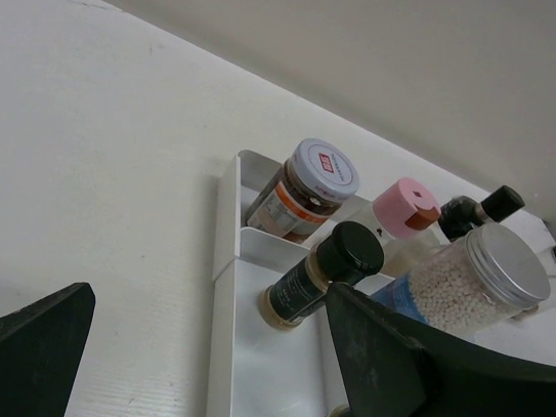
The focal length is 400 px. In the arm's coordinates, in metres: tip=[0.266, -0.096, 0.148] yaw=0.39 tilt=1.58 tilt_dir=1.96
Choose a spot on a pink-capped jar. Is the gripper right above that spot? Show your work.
Pink-capped jar: pixel (407, 208)
Spot straight below the gripper: (112, 403)
Gap right in the image ~ 0.190 m
Gap up in the image ~ 0.151 m
Image right, in the arm's axes = (cos(yaw), sin(yaw)) = (cos(0.39), sin(0.39)) = (0.925, 0.380)
Image up, in the arm's axes = (-sin(yaw), cos(yaw)) = (-0.380, 0.925)
Move = gap right * image right + gap up * image up = 0.190 * (0.925, 0.380) + 0.151 * (-0.380, 0.925) = (0.118, 0.212) m
Target = tip + move = (0.266, -0.096) + (0.118, 0.212) = (0.384, 0.116) m
Length of the move = sqrt(0.118**2 + 0.212**2) = 0.243 m
Lined up (within 0.02 m)? 0.243 >= 0.02, so no
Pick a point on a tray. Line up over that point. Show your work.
Tray: pixel (274, 379)
Spot straight below the gripper: (112, 403)
Gap right in the image ~ 0.117 m
Gap up in the image ~ 0.033 m
Image right, in the arm's axes = (cos(yaw), sin(yaw)) = (cos(0.39), sin(0.39)) = (0.925, 0.380)
Image up, in the arm's axes = (-sin(yaw), cos(yaw)) = (-0.380, 0.925)
Move = gap right * image right + gap up * image up = 0.117 * (0.925, 0.380) + 0.033 * (-0.380, 0.925) = (0.096, 0.075) m
Target = tip + move = (0.266, -0.096) + (0.096, 0.075) = (0.362, -0.021) m
Length of the move = sqrt(0.096**2 + 0.075**2) = 0.122 m
Lined up already (within 0.02 m)? 0.122 >= 0.02, so no
